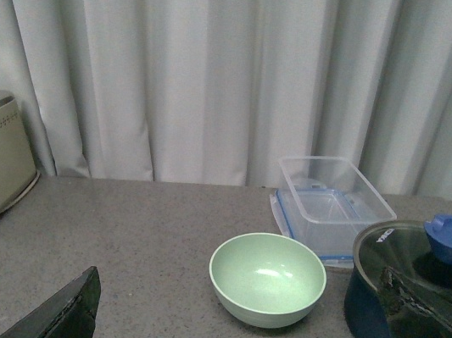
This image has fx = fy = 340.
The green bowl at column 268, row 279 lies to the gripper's right.
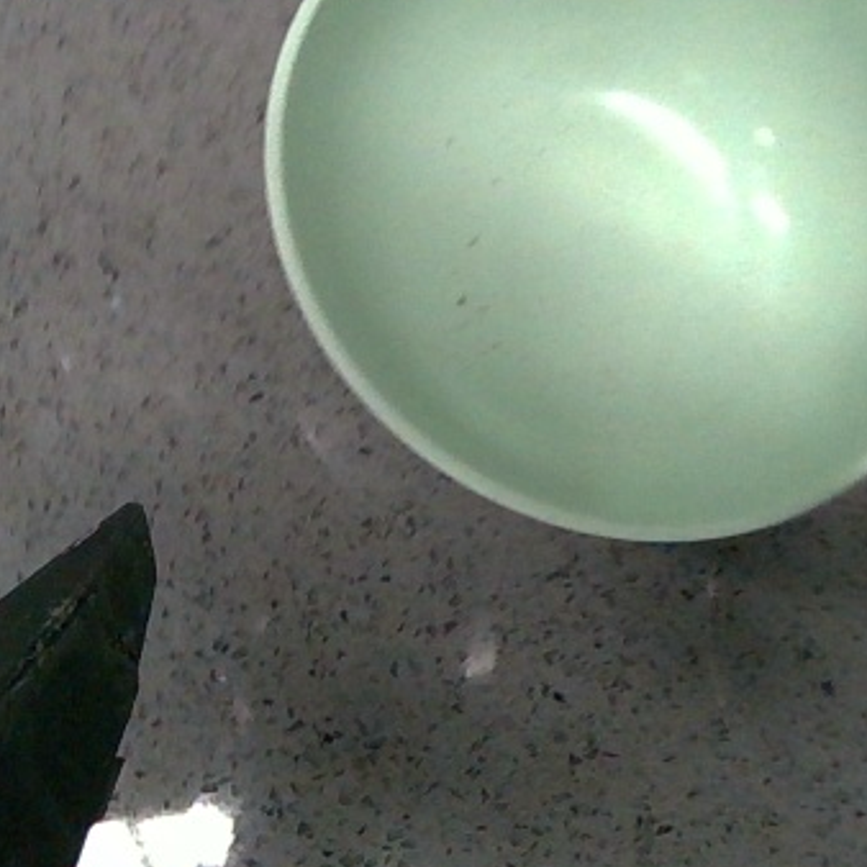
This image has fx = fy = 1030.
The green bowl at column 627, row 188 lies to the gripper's right.
